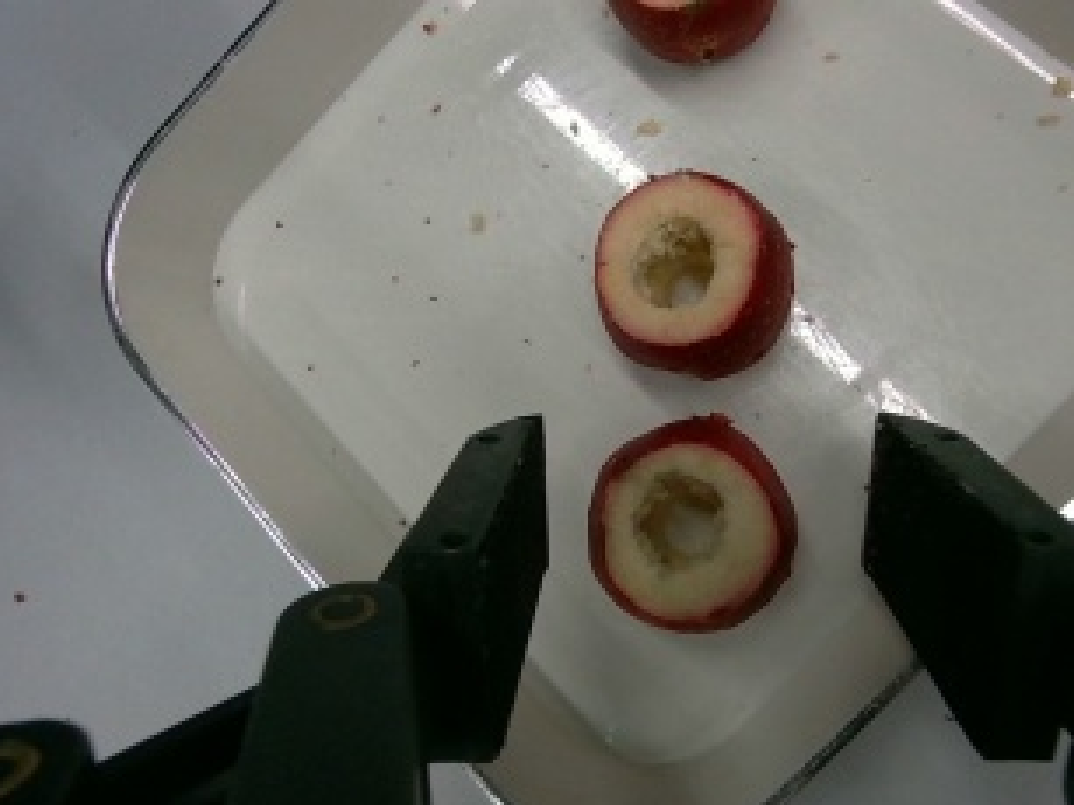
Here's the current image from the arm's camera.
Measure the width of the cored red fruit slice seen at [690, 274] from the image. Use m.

0.028 m

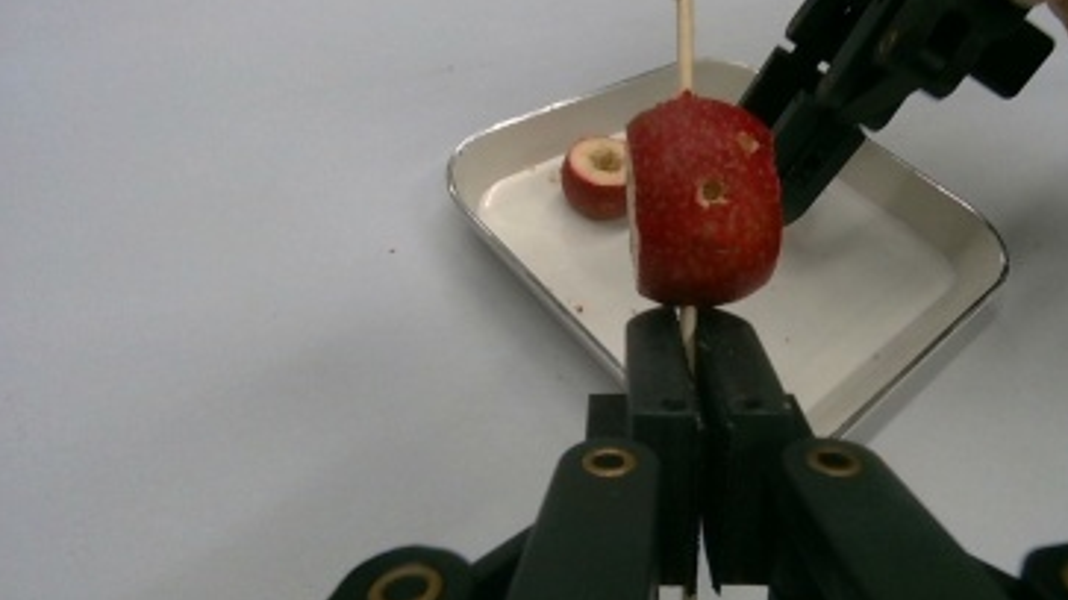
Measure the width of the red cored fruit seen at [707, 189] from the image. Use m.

0.021 m

